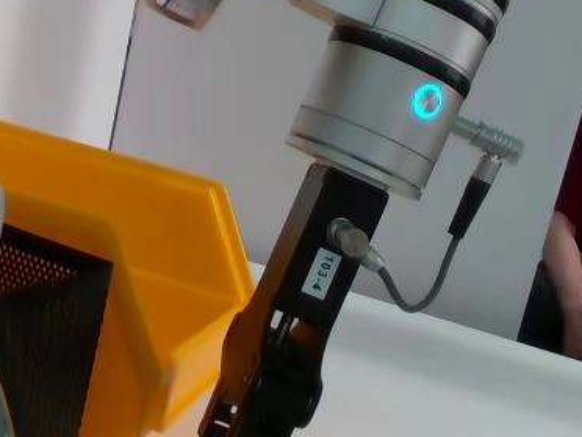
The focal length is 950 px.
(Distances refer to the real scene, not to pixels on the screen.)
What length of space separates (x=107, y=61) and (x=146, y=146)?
0.09m

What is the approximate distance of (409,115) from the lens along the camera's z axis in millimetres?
328

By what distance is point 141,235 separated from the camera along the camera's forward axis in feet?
1.73

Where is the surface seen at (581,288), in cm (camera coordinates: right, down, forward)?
(60.9, 14.8, 200.8)

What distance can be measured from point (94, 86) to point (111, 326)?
1.580 ft

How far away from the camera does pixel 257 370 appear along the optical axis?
33.2 cm

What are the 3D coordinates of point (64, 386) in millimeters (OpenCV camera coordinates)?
(-87, 65, 371)

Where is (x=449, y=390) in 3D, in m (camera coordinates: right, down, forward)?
(0.107, 0.116, 0.645)

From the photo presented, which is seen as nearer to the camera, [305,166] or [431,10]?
[431,10]

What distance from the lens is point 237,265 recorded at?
0.52 m

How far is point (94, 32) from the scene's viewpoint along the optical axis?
0.82 meters

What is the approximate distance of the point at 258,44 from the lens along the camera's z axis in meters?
0.85

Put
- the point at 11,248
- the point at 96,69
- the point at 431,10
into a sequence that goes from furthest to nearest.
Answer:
the point at 96,69, the point at 11,248, the point at 431,10

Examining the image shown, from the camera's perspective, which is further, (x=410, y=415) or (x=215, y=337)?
(x=410, y=415)

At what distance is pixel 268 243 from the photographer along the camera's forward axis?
878mm

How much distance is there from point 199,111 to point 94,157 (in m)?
0.35

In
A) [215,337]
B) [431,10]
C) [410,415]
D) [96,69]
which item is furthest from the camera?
[96,69]

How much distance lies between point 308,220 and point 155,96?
575 millimetres

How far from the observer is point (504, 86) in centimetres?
81.2

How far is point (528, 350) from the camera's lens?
0.77 meters

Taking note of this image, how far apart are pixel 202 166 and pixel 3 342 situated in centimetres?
56.2

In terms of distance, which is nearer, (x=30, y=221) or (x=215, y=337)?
(x=30, y=221)

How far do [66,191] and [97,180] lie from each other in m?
0.02
